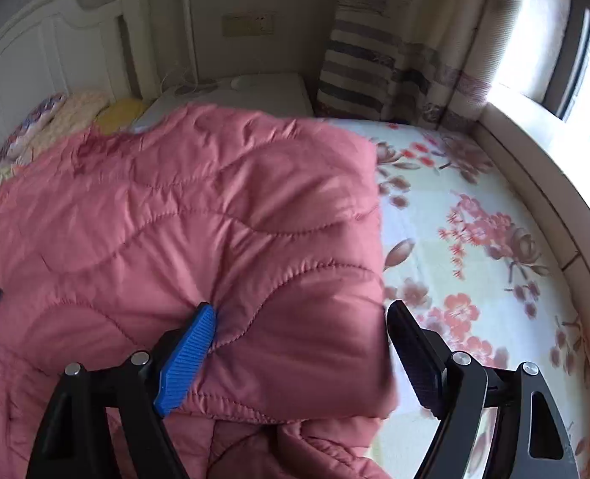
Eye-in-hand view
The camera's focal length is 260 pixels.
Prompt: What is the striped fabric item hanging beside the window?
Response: It is a curtain.

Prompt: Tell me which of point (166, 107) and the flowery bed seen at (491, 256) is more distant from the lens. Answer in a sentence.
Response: Point (166, 107) is further away.

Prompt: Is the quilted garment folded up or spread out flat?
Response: The quilted garment is folded up.

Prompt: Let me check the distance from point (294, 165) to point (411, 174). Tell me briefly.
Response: Looks like 5.5 in.

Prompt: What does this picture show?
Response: A folded pink quilted garment lies on a floral-patterned bed beside a window, with black gripper fingers in the foreground and a curtain and pillows behind.

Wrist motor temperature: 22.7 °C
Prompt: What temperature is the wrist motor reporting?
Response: The wrist motor is reporting 22.7 °C.

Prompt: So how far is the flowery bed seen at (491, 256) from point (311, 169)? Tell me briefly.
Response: About 6.4 in, straight-line.

